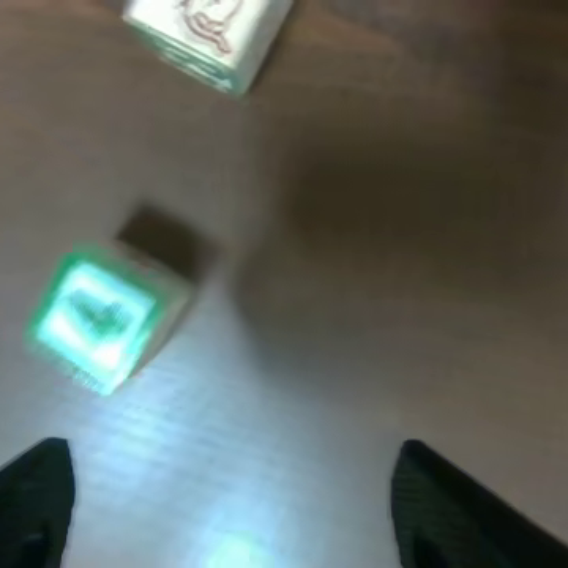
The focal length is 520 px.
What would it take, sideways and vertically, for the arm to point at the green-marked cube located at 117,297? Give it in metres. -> 0.027 metres to the left / 0.013 metres up
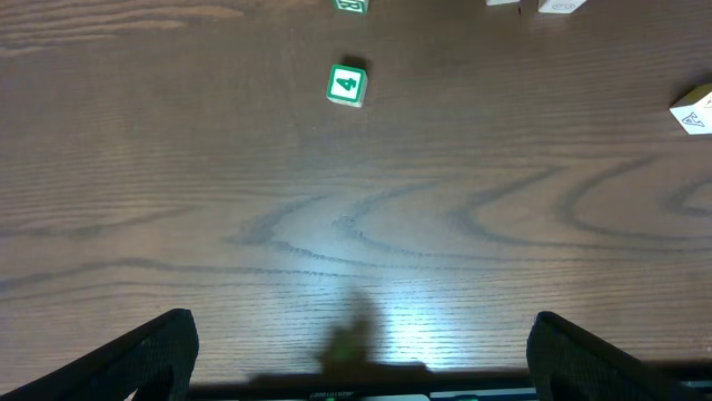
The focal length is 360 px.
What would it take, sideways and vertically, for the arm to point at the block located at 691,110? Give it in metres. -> 0.277 metres to the right / 0.008 metres up
